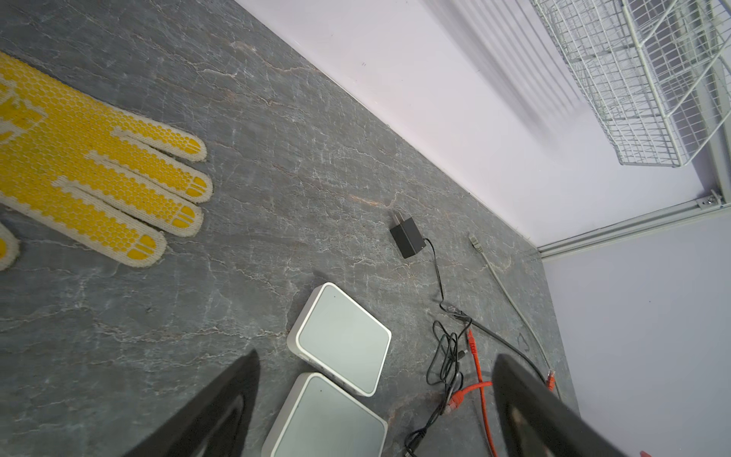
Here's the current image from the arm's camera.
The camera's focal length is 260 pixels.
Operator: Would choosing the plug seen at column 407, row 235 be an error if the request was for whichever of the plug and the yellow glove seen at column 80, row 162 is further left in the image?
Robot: yes
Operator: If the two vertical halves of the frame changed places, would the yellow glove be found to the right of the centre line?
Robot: yes
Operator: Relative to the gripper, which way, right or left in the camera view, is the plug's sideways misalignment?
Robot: right
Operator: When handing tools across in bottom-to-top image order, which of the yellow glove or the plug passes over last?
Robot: the yellow glove
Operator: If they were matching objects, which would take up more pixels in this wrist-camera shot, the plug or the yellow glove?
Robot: the yellow glove
